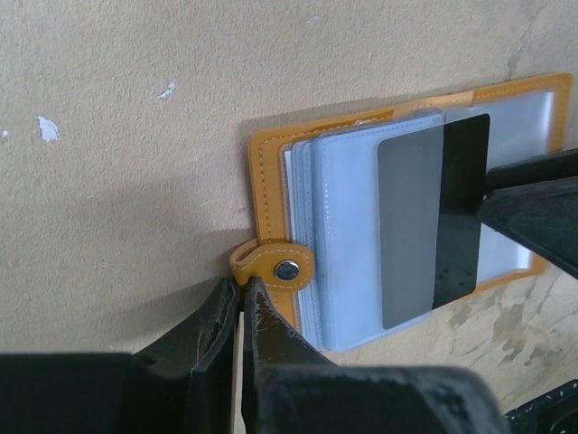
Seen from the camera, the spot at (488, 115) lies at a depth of 17cm.
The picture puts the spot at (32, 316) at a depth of 12cm.
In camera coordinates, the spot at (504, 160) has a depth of 18cm.
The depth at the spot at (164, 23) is 11cm.
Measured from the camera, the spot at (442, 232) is 17cm away.
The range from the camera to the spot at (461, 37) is 16cm.
